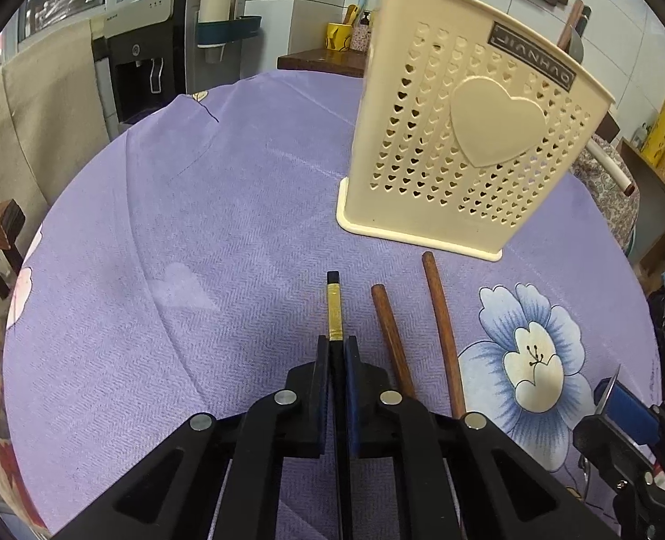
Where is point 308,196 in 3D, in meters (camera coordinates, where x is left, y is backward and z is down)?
(0.017, -0.195, -0.053)

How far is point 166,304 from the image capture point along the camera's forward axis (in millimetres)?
129

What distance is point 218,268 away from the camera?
0.15 metres

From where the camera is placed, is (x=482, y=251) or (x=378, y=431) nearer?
(x=378, y=431)

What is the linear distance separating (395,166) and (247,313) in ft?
0.37

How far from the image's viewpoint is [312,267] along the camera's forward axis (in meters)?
0.16

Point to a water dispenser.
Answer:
(143, 61)

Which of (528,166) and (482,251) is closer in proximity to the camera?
(528,166)

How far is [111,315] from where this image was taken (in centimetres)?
11.8

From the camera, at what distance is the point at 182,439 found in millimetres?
54

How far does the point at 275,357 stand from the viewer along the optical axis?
12.4cm

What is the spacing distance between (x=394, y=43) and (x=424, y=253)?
127 mm

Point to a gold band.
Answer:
(334, 304)

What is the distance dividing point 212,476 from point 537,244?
288 millimetres

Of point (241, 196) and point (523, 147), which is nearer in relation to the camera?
point (523, 147)

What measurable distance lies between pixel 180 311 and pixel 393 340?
112 mm

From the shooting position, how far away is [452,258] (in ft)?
0.59

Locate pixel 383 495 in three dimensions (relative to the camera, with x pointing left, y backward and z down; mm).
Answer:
(-22, -90, 100)

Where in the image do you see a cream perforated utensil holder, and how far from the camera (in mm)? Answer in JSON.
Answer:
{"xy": [465, 150], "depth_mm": 122}

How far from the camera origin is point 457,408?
115mm
